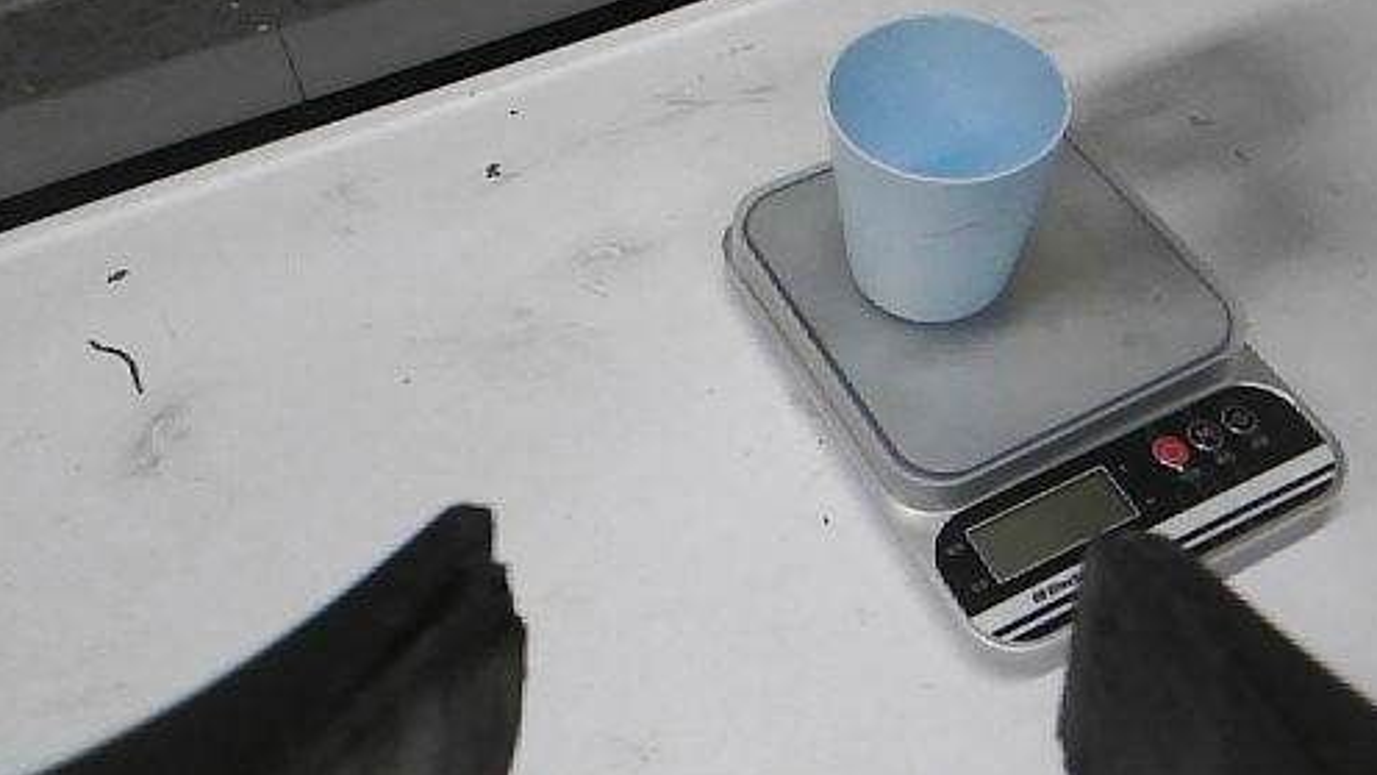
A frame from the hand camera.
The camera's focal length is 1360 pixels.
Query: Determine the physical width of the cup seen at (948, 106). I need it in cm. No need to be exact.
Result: 7 centimeters
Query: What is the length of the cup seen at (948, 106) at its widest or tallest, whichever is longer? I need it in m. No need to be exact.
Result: 0.10 meters
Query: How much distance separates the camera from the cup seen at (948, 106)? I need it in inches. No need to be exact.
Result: 18 inches
